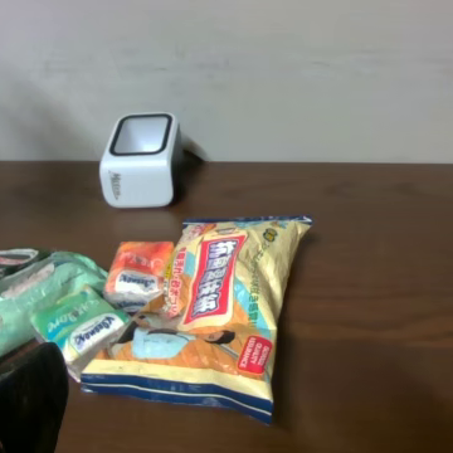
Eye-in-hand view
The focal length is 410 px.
Question: Is 40 centimetres more than the distance from the fingertips to the snack bag at pixel x=191, y=357? (yes/no)
Answer: Yes

